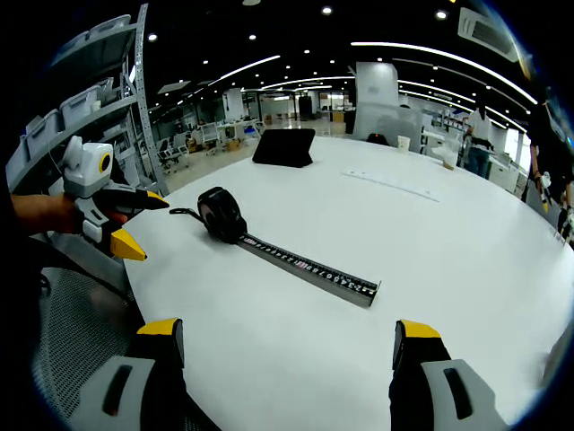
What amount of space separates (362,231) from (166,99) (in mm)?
6521

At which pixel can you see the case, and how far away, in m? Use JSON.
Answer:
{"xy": [221, 214], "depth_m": 0.287}

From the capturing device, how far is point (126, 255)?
0.14 m

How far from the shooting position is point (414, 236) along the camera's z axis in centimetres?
28.4

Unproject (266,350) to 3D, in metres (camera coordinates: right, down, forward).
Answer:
(-0.023, 0.126, 0.165)

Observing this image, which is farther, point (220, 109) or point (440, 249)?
point (220, 109)

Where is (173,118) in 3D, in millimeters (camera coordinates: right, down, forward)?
(-3577, -3385, 4379)

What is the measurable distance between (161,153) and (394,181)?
4.84m

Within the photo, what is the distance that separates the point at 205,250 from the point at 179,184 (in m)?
2.92

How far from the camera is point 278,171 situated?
0.58m

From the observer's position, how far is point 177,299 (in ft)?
0.73

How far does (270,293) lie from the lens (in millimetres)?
227

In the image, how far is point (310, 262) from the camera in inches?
9.84

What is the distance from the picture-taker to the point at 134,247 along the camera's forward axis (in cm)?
15.0

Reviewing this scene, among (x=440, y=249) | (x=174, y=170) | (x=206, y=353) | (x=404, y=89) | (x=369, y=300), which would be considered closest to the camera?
(x=206, y=353)

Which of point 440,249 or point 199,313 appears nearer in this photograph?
point 199,313

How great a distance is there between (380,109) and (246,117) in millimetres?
4703

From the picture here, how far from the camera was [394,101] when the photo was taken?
3.23 metres
